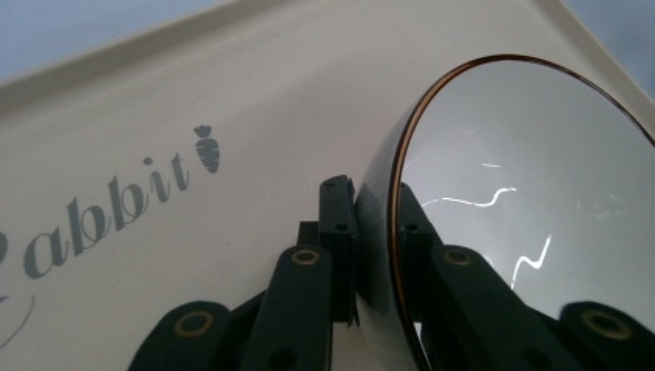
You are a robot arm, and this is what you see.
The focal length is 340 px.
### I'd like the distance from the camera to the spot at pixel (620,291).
About 10.6 centimeters.

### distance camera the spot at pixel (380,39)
About 18.0 centimeters.

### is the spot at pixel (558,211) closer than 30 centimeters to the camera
Yes.

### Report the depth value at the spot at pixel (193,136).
About 13.0 centimeters.

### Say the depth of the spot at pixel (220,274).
About 11.8 centimeters.

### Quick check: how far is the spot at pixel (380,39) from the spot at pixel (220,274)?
About 14.2 centimeters.

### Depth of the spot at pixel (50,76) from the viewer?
About 11.3 centimeters.

